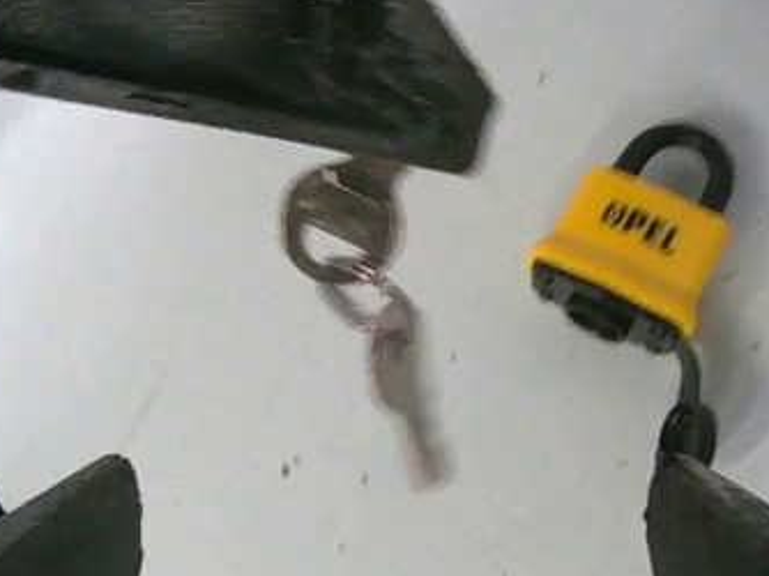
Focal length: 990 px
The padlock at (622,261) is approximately 1.7 inches in width.
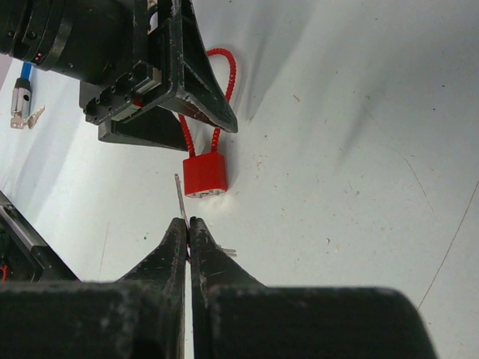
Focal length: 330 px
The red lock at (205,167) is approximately 1.3 inches in width.
